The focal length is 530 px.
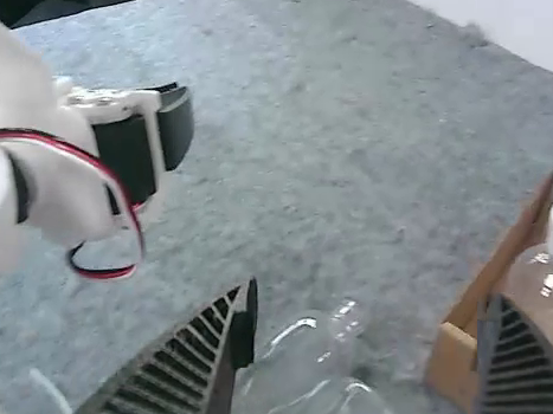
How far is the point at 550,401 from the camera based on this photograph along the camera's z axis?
8.4 cm

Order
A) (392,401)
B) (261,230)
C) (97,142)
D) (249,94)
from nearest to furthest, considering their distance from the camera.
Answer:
(97,142), (392,401), (261,230), (249,94)

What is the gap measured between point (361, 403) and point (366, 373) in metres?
0.017

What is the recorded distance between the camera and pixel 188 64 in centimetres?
52.1

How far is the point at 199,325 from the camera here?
0.369 ft

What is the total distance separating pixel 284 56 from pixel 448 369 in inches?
14.13

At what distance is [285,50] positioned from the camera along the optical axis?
1.756 feet

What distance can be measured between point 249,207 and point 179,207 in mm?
49

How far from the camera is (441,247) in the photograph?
0.347 m

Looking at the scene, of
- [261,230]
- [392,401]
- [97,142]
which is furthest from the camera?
[261,230]

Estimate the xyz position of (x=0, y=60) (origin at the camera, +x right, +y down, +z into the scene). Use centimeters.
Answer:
(-8.5, -4.5, 17.1)

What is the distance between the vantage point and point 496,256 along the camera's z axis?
0.944 ft

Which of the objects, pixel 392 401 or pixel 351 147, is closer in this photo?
pixel 392 401

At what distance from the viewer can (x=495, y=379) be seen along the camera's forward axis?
0.299ft

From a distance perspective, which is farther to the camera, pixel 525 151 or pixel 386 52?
pixel 386 52

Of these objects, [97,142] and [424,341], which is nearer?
[97,142]

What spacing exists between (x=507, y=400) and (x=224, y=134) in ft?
1.229

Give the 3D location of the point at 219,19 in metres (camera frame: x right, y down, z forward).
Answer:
(-0.062, -0.206, 0.587)

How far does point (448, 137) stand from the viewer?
0.427 metres

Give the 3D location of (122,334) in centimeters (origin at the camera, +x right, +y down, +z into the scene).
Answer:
(-8.6, 7.2, 31.3)

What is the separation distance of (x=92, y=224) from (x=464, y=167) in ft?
0.979

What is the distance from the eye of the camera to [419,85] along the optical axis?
0.483m

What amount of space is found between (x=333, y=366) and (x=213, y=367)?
8.02 inches
